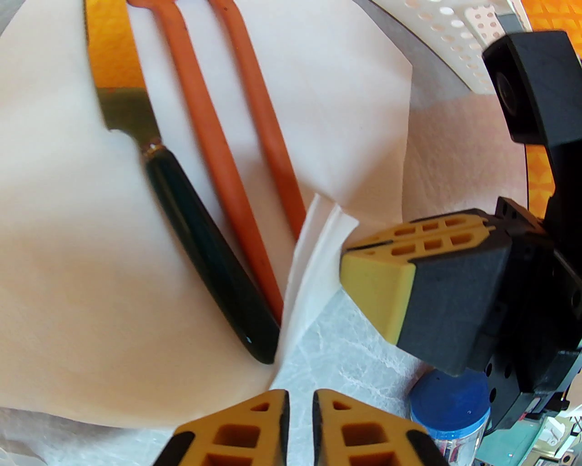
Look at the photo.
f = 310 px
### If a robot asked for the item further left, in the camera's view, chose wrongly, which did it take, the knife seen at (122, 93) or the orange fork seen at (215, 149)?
the orange fork

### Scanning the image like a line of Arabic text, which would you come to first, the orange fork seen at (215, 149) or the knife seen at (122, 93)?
the orange fork

